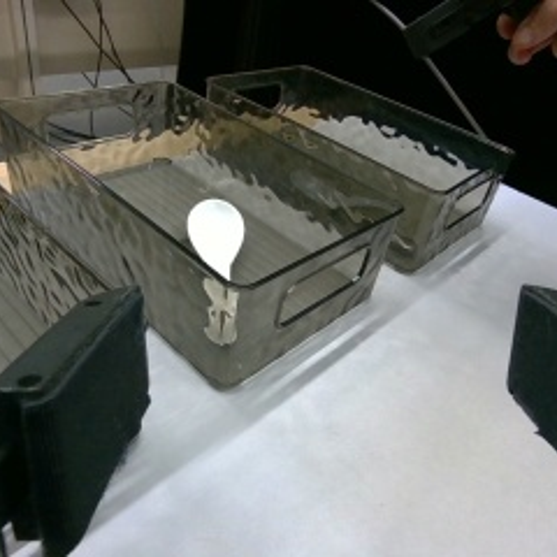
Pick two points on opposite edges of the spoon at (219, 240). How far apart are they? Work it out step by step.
Physical size ≈ 3.7 cm
Opposite edges: (191, 240), (242, 240)
Apparent size = 242 − 191 = 51 px
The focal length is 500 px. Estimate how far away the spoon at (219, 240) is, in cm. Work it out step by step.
Depth = focal length × physical size ÷ apparent size = 500 × 3.7 ÷ 51 = 36.3 cm
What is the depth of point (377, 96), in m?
0.531
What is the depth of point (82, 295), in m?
0.239
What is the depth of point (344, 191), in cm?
35.9
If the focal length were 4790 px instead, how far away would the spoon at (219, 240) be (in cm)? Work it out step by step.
Depth = focal length × physical size ÷ apparent size = 4790 × 3.7 ÷ 51 = 347.5 cm
